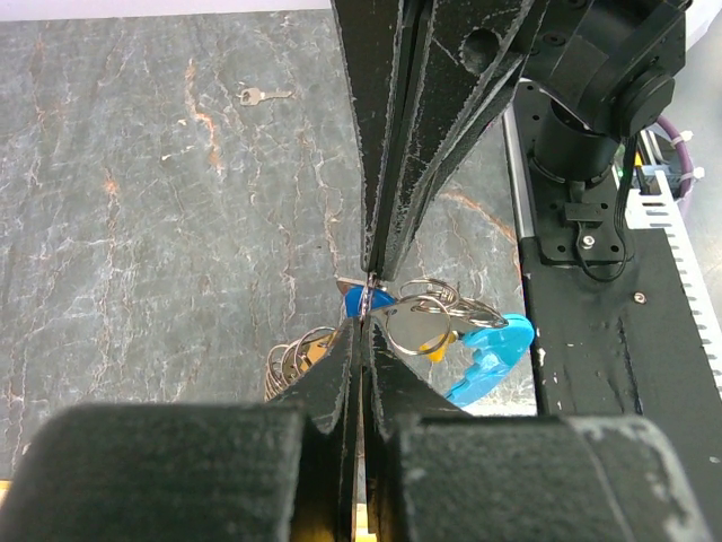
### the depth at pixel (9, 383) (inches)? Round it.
13 inches

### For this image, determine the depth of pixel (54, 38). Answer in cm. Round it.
53 centimetres

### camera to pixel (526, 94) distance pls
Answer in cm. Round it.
42 centimetres

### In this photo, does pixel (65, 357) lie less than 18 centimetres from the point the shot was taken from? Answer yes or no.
no

